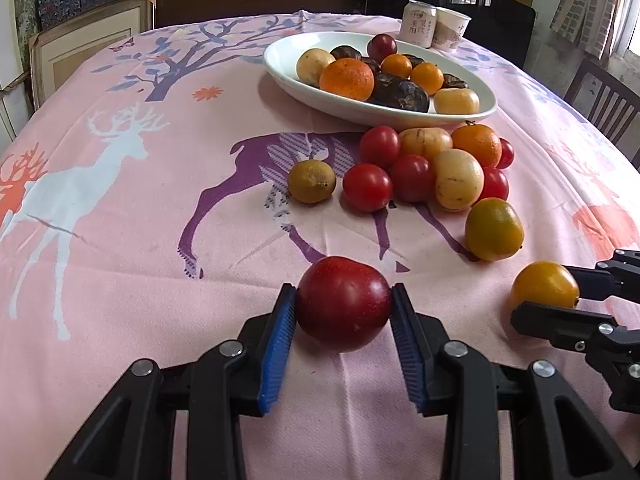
- If the camera were pointing due north, would the paper cup be east or west of the dark red plum?
- east
- Which direction, right or left in the image, do you nudge the dark red plum to move it nearer the paper cup?
- right
- For the paper cup and the dark red plum to be equally far from the camera by moving only the dark red plum, should the dark red plum go toward the camera or away from the camera?
- away from the camera
- To make 'the paper cup is ___ the camera than the dark red plum' true, which would you put in the blank, farther from or closer to?
- farther from
- In image coordinates where y increases downward, which object has the bigger y value: the dark red plum or the paper cup?
- the dark red plum
- If the gripper ignored the item closer to the image's bottom edge, which of the paper cup or the dark red plum would it pick?
- the paper cup
